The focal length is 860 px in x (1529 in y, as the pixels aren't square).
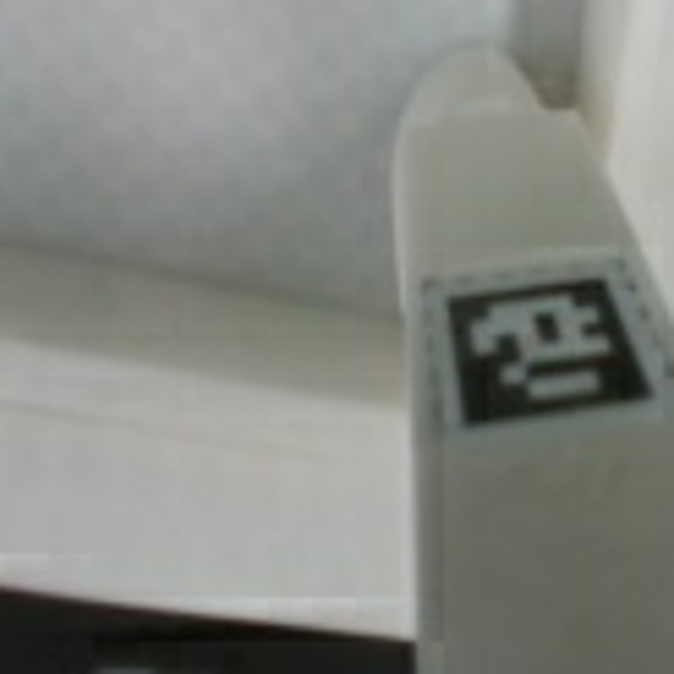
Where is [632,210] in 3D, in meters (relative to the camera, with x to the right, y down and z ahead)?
(0.054, -0.013, 0.152)

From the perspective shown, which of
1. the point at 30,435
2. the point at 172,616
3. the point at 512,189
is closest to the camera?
the point at 512,189

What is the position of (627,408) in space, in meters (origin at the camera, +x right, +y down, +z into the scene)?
(0.028, 0.004, 0.082)

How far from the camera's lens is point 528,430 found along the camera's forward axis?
0.08 metres

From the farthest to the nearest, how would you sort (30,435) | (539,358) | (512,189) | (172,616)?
(172,616) > (30,435) > (512,189) > (539,358)

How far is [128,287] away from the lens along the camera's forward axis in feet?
0.58

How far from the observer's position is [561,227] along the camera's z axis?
0.11 metres

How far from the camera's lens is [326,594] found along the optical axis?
0.554 feet

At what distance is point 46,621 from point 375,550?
0.08 metres

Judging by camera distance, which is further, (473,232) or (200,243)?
(200,243)

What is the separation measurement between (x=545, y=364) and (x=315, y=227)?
0.10 m

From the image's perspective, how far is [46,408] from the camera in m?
0.16

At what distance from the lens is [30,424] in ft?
0.53

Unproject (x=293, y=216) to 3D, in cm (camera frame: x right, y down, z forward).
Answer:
(-0.9, -1.4, 17.9)

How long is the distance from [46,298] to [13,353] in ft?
0.04

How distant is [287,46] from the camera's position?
0.564ft

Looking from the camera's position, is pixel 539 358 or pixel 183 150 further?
pixel 183 150

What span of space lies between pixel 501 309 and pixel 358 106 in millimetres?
84

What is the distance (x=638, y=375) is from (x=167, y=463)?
100mm

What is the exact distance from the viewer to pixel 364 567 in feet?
0.55

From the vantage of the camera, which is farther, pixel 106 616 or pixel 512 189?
pixel 106 616

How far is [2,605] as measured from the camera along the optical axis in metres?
0.20

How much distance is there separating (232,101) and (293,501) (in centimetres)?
4.6
